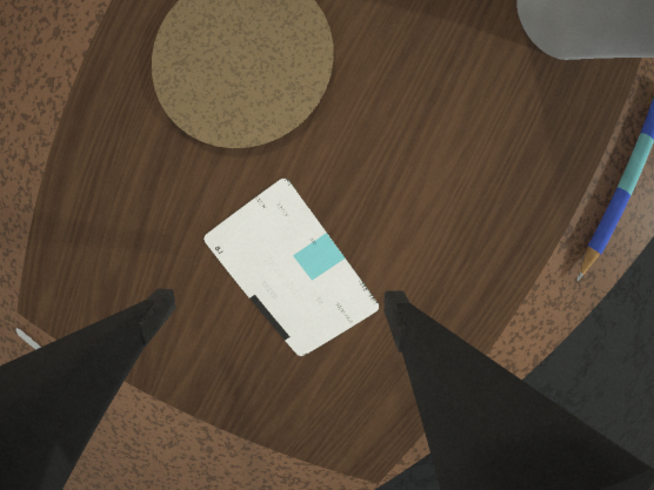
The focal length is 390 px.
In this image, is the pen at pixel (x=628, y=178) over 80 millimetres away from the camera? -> yes
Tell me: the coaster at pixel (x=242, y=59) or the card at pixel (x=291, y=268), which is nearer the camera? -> the coaster
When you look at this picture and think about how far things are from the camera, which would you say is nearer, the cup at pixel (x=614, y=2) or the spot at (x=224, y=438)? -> the cup at pixel (x=614, y=2)
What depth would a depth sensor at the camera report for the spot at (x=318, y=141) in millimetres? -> 183 millimetres
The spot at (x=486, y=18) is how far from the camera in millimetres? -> 165 millimetres
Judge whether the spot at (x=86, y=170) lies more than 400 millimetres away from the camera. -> no
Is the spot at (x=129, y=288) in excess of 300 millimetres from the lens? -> no
